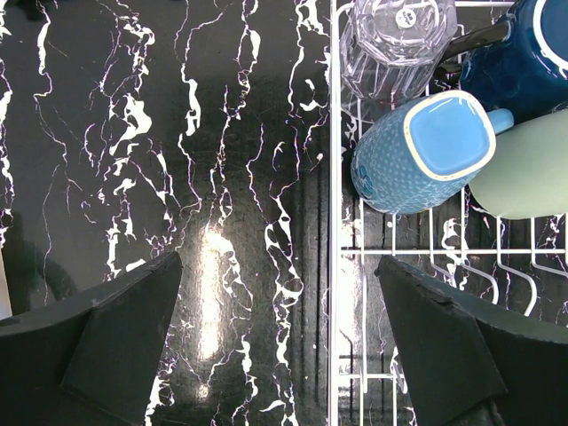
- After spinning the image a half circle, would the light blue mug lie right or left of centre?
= left
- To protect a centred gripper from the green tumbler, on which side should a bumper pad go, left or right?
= right
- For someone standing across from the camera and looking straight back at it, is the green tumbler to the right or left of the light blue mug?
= left
